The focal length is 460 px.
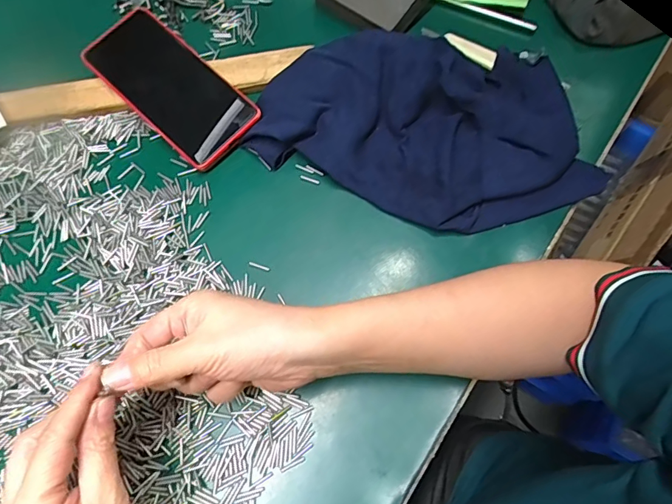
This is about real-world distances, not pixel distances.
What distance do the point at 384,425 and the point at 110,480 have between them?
17.4 cm

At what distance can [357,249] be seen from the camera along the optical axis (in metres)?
0.369

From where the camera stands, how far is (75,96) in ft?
1.366

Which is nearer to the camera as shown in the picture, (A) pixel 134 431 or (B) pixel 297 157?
(A) pixel 134 431

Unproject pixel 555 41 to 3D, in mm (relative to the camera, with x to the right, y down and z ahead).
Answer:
(216, -207, 449)

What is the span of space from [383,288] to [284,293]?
7.8 centimetres

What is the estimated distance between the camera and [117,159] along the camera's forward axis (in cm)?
40.6

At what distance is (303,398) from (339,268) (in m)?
0.103

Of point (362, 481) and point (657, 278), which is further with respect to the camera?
point (362, 481)

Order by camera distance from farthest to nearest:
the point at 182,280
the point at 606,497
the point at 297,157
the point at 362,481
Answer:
the point at 297,157, the point at 182,280, the point at 362,481, the point at 606,497

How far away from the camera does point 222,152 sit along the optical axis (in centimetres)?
39.9

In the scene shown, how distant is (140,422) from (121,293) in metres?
0.098

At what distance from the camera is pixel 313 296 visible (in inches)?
13.98

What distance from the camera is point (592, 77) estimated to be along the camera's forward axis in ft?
1.331

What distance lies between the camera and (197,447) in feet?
1.039

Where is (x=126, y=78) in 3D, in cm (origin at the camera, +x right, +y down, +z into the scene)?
(-19.0, -15.8, 41.3)

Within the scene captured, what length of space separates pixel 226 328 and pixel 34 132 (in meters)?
0.297

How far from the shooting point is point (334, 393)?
0.331 metres

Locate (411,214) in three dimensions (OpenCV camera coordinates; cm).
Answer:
(6.1, -3.0, 36.8)

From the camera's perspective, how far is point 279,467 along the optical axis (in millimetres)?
312

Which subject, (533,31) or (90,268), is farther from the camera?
(533,31)

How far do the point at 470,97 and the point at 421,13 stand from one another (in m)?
0.132

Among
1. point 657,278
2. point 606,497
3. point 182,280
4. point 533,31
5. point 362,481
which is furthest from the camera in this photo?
point 533,31
